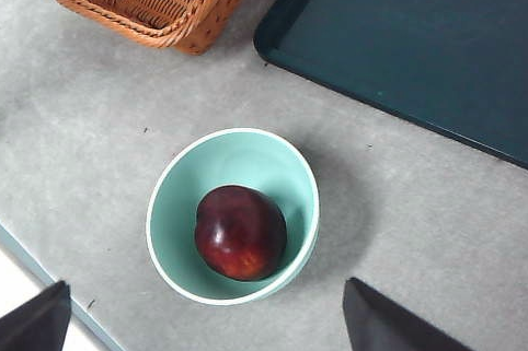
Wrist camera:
Are the parallel jaws to the left of the green bowl at pixel (178, 190)? (Y/N)
N

Holding the plum in place, does the gripper have to shift left to align with it horizontally? (Y/N)
N

